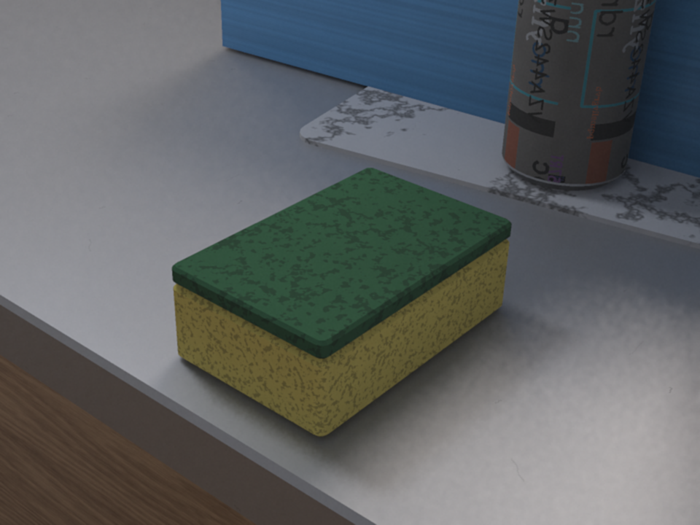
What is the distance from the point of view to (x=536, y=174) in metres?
0.428

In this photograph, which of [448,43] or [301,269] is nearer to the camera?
[301,269]

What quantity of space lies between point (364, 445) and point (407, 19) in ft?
0.871

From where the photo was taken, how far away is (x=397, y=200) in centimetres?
35.0

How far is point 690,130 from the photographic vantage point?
439mm

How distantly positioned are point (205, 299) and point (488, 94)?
23.0 centimetres

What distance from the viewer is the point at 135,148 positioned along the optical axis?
46.2cm

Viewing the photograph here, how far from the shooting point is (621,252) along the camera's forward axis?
1.287 feet

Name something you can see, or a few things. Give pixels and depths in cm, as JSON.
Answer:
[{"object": "sponge", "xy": [340, 295], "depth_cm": 29.8}]

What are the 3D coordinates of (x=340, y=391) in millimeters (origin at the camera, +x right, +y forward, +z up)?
(-3, 292, -36)

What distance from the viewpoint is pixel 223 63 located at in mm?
557

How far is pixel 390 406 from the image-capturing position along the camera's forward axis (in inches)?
12.17

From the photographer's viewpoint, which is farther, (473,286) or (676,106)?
(676,106)

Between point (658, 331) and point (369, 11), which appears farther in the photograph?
point (369, 11)

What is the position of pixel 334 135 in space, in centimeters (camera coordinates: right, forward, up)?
(-0.7, 47.3, 5.8)

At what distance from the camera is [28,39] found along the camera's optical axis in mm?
584

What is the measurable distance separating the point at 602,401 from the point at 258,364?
4.11 inches

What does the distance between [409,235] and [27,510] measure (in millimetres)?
989
